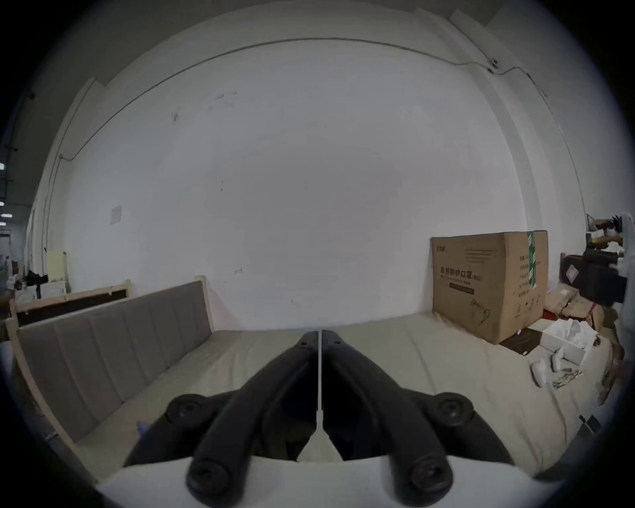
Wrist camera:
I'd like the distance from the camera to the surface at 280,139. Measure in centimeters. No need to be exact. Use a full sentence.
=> The distance from the camera to the surface at 280,139 is 109 cm.
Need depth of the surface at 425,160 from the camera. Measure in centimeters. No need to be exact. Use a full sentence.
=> The camera is separated from the surface at 425,160 by 111 cm.
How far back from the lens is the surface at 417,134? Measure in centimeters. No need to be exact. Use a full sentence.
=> The surface at 417,134 appears at a camera distance of 110 cm.
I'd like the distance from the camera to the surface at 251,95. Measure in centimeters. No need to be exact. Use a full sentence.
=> The camera sees the surface at 251,95 at a depth of 108 cm.
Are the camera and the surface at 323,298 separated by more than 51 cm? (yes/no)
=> yes
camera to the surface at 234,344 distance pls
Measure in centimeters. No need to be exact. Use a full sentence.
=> The surface at 234,344 is at a depth of 91 cm.
